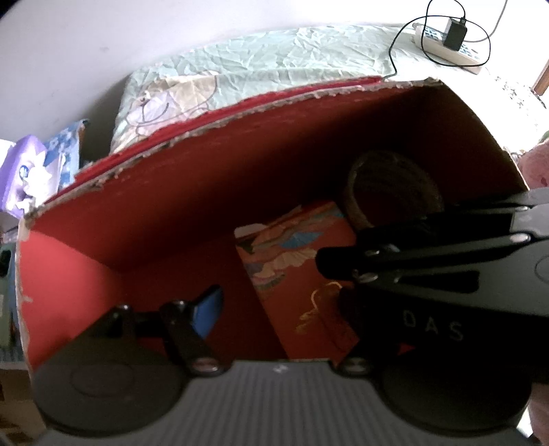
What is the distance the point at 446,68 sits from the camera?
1.172ft

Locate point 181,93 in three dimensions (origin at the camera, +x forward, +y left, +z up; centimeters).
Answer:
(31.0, 14.7, 19.4)

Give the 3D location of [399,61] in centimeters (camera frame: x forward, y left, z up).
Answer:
(35.0, -20.9, 29.6)

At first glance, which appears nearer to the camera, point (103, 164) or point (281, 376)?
point (281, 376)

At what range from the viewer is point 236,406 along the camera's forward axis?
0.140 ft

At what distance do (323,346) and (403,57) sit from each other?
49.0 centimetres

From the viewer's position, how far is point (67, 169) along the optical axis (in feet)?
0.94

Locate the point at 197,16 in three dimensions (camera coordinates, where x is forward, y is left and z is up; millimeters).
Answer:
(322, 156, 382)

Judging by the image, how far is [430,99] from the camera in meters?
0.14

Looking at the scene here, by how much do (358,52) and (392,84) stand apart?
32.8 centimetres

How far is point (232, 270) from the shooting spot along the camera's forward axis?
8.38 inches

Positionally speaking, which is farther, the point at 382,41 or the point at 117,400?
the point at 382,41

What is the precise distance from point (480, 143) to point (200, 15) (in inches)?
18.73

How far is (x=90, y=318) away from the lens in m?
0.14

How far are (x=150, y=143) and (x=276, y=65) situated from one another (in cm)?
31.4

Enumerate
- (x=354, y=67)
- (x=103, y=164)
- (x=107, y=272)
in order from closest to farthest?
(x=103, y=164) → (x=107, y=272) → (x=354, y=67)

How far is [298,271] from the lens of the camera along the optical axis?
0.17 metres

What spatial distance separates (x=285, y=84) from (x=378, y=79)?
22.0 cm

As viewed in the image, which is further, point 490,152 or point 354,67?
point 354,67

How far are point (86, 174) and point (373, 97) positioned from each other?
0.17 metres

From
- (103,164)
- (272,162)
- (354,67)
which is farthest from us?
(354,67)

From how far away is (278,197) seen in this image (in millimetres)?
196

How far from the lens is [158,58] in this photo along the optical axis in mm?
369
